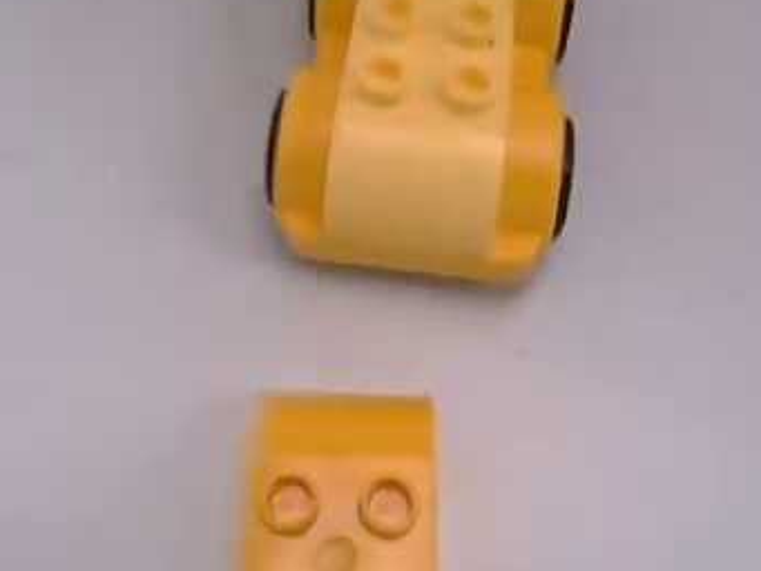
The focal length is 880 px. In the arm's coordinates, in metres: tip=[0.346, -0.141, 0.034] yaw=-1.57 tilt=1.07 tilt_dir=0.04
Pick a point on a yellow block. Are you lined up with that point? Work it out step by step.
Yellow block: pixel (338, 540)
Where the gripper would land if it went straight down: (397, 554)
Gap right in the picture ≈ -0.009 m
Gap up in the picture ≈ 0.002 m
Picture right, in the arm's axes = (cos(yaw), sin(yaw)) = (cos(-1.57), sin(-1.57)) = (0.001, -1.000)
Picture up, in the arm's axes = (-sin(yaw), cos(yaw)) = (1.000, 0.001)
Move = gap right × picture right + gap up × picture up = -0.009 × (0.001, -1.000) + 0.002 × (1.000, 0.001) = (0.002, 0.009) m
Goal = tip + move = (0.346, -0.141) + (0.002, 0.009) = (0.348, -0.132) m
Length of the move = √(0.002² + 0.009²) = 0.009 m
Lined up (within 0.02 m)? 0.009 < 0.02, so yes
